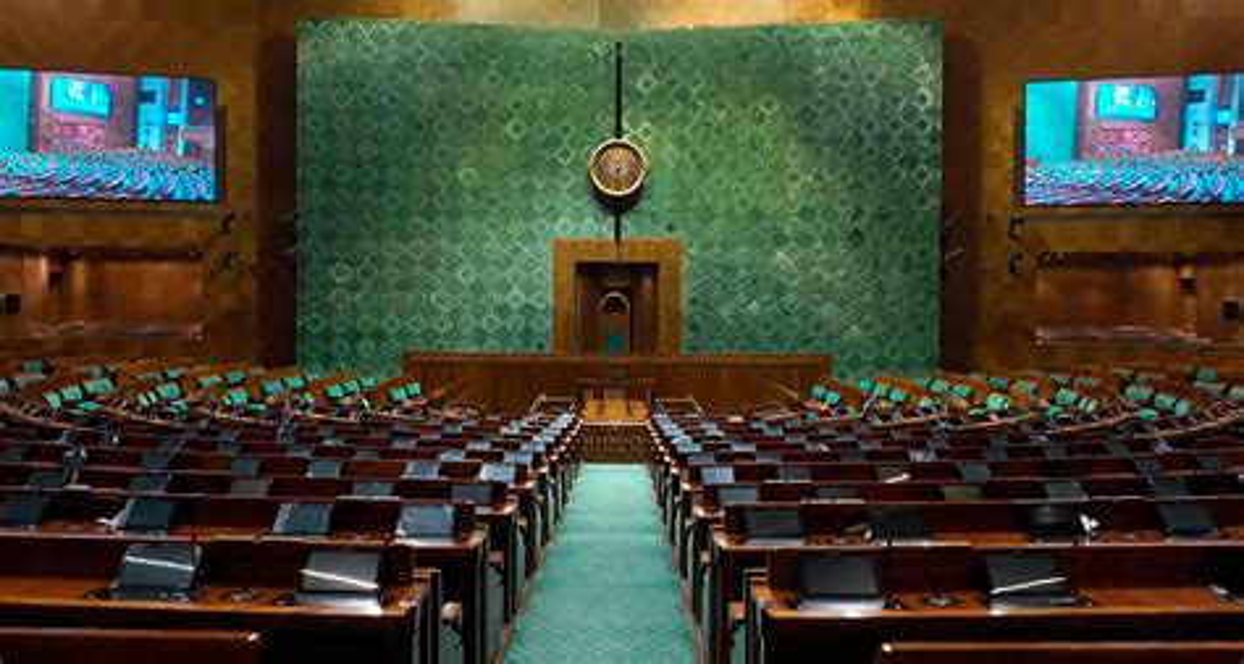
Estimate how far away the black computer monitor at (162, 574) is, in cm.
388.5
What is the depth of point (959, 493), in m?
5.87
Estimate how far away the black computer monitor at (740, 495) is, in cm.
571.1
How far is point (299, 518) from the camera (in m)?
4.99
